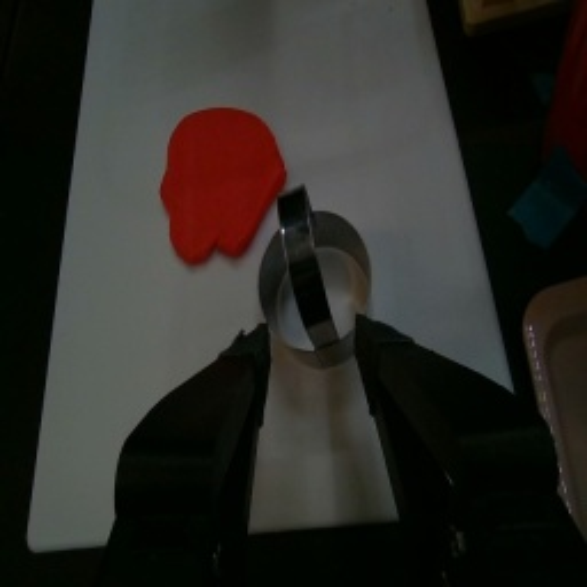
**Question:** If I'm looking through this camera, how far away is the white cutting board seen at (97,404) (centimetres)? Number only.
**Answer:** 21.9

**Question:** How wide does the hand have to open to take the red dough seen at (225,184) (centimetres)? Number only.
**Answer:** 8.3

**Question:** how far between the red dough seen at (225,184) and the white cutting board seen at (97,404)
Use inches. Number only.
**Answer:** 5.1

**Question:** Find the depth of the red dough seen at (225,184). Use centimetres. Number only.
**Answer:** 22.9

